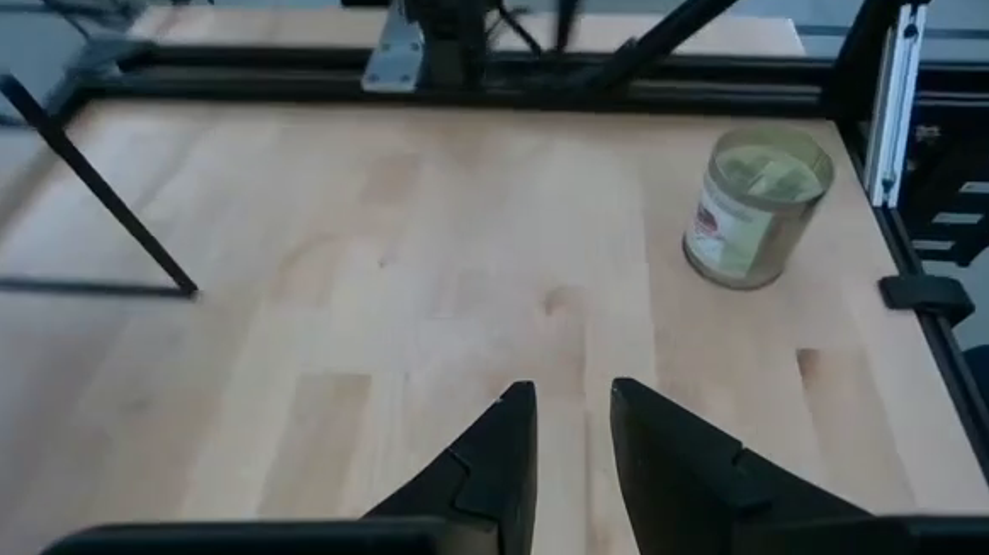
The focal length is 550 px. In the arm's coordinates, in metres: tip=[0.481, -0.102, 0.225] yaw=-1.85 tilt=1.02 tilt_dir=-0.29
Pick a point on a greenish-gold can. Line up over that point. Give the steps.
Greenish-gold can: pixel (768, 179)
Where the gripper would land: below the image
Error right in the image ≈ 0.153 m
Error up in the image ≈ 0.228 m
Image right, in the arm's axes = (cos(yaw), sin(yaw)) = (cos(-1.85), sin(-1.85)) = (-0.276, -0.961)
Image up, in the arm's axes = (-sin(yaw), cos(yaw)) = (0.961, -0.276)
Move = error right × image right + error up × image up = 0.153 × (-0.276, -0.961) + 0.228 × (0.961, -0.276) = (0.177, -0.210) m
Goal = tip + move = (0.481, -0.102) + (0.177, -0.210) = (0.658, -0.312) m
Length of the move = √(0.177² + (-0.210)²) = 0.275 m
Lined up before moving (within 0.02 m)? 0.275 ≥ 0.02, so no
